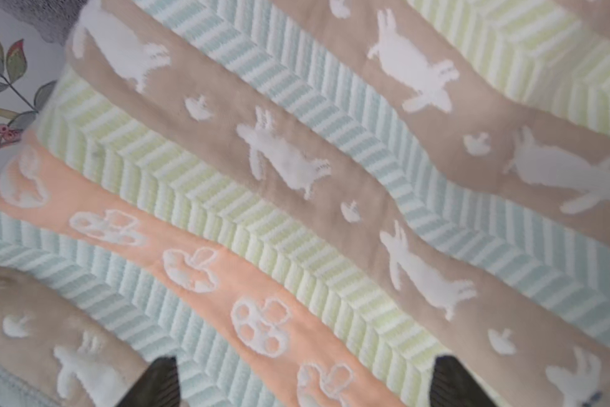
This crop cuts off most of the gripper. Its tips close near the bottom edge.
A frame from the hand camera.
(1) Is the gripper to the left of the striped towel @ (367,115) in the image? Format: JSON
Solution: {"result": true}
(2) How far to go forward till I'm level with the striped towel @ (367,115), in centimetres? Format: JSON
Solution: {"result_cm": 9.6}
